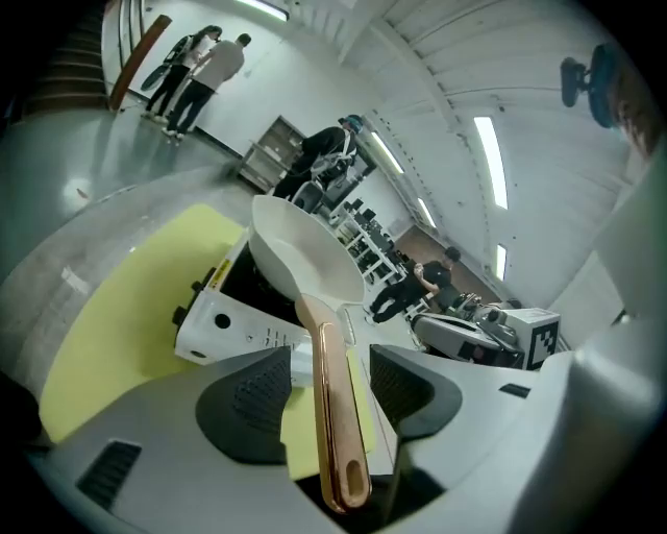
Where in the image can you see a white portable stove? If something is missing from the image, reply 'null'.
(225,319)
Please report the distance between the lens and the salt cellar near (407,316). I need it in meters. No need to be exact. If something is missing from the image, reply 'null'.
null
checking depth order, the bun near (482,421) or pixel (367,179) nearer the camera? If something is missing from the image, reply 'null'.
null
